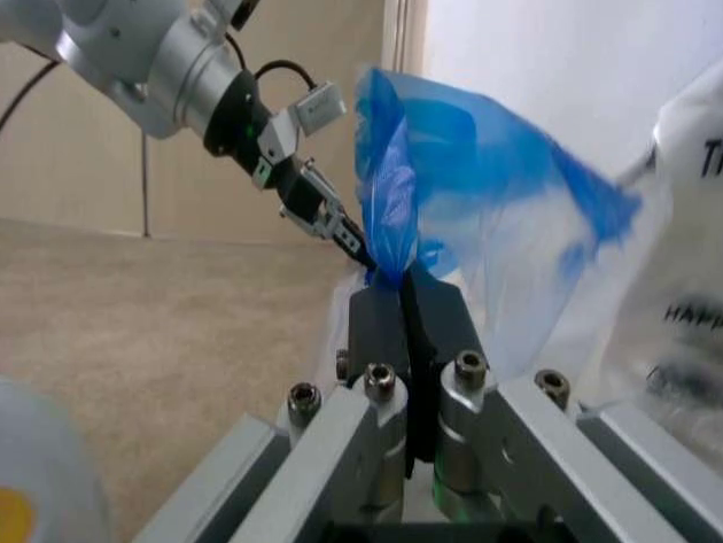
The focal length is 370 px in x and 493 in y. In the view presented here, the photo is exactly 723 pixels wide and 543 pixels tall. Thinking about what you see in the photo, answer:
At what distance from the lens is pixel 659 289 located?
449 mm

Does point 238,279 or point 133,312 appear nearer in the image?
point 133,312

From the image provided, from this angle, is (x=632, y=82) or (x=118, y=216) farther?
(x=118, y=216)

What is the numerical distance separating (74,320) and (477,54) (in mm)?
1196

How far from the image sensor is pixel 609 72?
54.2 centimetres

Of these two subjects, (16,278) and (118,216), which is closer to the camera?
(16,278)

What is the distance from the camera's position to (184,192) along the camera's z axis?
6.675 feet

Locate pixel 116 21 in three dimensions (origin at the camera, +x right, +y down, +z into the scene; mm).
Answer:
(-209, -160, 314)

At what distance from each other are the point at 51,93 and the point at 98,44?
2000 millimetres

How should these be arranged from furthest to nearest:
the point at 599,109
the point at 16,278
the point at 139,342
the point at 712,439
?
the point at 16,278 > the point at 139,342 > the point at 599,109 > the point at 712,439

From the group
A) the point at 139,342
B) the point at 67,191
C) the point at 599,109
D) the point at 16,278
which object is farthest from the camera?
the point at 67,191

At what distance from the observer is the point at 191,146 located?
1985 millimetres

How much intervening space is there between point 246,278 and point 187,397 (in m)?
0.819

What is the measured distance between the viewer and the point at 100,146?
1884mm

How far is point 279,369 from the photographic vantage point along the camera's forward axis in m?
0.948

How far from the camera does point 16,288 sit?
3.917 ft

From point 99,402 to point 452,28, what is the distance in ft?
3.258

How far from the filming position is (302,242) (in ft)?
7.497

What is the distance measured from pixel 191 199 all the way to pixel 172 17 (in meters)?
1.894

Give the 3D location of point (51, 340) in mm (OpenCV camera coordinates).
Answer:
(-799, 133, 942)

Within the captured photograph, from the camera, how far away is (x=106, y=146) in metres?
1.890

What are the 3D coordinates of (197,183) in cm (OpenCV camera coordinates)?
(-90.3, -36.5, 204.3)

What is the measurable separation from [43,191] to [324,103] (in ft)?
7.176
